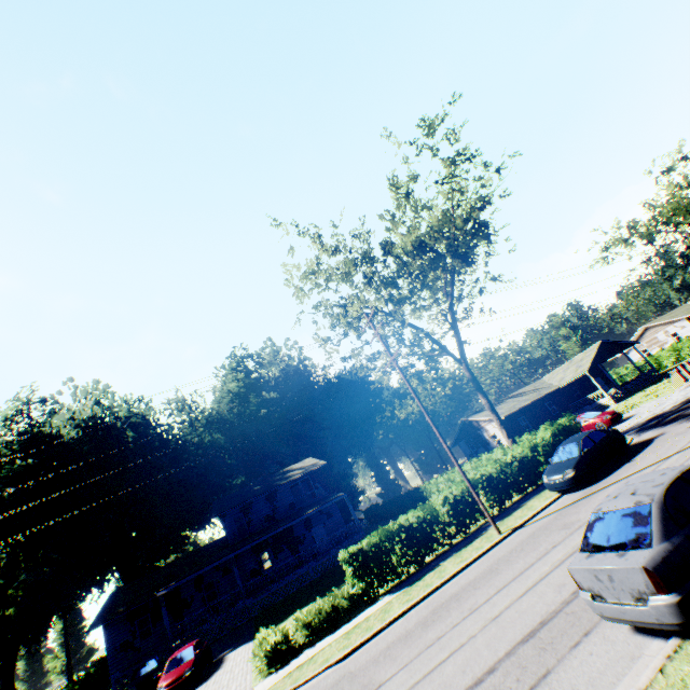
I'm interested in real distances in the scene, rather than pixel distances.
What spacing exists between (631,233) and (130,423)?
8170cm

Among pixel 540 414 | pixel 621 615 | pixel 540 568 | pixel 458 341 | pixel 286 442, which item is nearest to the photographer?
pixel 621 615

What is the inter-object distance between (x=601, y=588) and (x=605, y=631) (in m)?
1.13

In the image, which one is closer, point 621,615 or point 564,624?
point 621,615

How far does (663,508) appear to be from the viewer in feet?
18.4

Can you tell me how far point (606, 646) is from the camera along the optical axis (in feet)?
18.6

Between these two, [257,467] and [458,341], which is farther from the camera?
[257,467]

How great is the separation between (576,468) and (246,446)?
174 feet

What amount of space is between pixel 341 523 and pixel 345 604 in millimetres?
20166

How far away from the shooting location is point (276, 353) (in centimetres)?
7288

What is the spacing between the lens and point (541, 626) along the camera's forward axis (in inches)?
278

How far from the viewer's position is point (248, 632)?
79.4ft

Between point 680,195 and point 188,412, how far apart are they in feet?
256

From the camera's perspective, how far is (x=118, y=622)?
2666 cm

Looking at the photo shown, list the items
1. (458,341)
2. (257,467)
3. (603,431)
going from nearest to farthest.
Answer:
1. (603,431)
2. (458,341)
3. (257,467)

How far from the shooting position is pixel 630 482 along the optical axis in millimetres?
6855

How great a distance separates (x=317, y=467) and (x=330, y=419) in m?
24.6

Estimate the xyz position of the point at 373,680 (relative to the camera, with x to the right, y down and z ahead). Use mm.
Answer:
(712, 8365, 8594)

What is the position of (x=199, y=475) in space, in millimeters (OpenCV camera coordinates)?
(-17167, 15508, 40844)

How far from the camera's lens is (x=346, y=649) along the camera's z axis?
36.7ft

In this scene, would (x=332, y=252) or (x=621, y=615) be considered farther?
(x=332, y=252)

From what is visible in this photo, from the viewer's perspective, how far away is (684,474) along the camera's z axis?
241 inches

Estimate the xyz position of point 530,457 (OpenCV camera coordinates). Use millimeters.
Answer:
(10975, 6649, 20359)
